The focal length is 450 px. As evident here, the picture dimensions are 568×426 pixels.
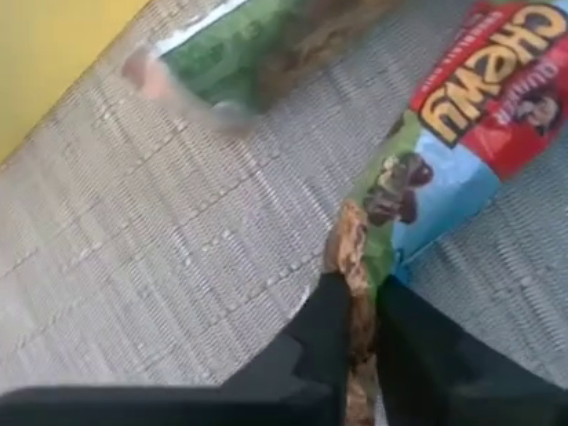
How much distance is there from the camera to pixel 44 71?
0.148 meters

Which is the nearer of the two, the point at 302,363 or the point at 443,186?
the point at 302,363

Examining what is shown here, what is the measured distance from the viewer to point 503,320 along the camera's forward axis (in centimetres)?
11.0

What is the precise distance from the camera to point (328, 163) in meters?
0.125

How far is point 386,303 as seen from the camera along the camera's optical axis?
0.284ft

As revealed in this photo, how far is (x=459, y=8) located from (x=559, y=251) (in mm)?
67

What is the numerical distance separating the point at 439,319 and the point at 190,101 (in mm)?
76

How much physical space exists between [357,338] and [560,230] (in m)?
0.059

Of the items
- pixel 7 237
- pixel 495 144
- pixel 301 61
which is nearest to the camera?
pixel 495 144

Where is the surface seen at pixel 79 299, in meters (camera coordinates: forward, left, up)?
(0.158, 0.070, -0.030)

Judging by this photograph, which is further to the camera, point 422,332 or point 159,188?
point 159,188

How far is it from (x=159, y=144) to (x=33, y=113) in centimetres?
4.7

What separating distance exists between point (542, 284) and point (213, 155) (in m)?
0.099

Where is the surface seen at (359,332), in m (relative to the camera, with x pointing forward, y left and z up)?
(0.093, -0.016, -0.026)

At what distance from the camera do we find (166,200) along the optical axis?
14.4cm

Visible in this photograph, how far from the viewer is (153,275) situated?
0.481 feet

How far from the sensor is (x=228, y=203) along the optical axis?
0.136 m

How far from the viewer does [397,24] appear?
0.117 meters

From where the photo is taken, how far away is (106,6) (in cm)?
14.0

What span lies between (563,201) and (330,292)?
0.064 metres

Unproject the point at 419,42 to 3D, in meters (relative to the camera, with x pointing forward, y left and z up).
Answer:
(0.115, -0.036, 0.045)

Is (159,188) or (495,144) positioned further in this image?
(159,188)

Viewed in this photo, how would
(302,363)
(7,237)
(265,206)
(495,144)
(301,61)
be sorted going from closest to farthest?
1. (302,363)
2. (495,144)
3. (301,61)
4. (265,206)
5. (7,237)
